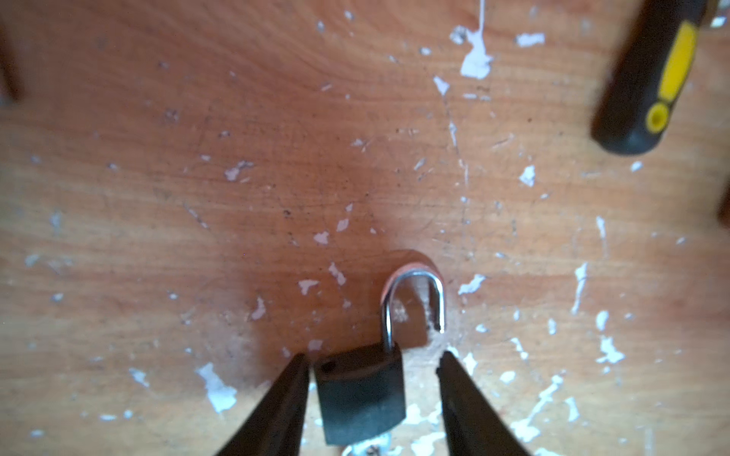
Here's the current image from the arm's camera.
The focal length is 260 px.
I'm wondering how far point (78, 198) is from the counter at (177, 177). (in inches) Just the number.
1.1
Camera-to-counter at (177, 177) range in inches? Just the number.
3.0
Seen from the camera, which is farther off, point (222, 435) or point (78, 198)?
point (222, 435)
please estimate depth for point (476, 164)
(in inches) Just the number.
3.7
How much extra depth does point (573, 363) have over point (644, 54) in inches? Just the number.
1.5
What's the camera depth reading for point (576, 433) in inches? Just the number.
5.3
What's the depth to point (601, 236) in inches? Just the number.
4.3
